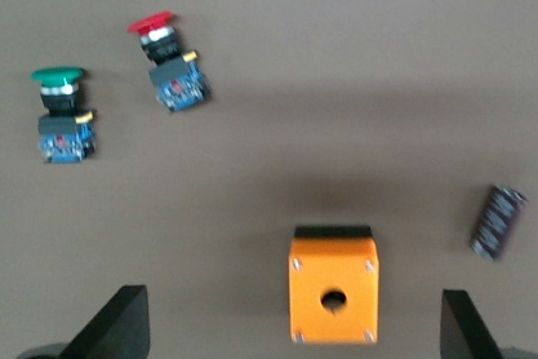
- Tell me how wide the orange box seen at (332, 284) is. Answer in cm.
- about 7.4 cm
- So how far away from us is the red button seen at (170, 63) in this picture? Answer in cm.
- about 40.3 cm
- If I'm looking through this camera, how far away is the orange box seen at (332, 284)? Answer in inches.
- about 16.1 in
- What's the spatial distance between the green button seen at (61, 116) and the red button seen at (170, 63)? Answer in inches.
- about 4.1 in
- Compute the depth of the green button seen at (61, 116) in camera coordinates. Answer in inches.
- about 16.2 in
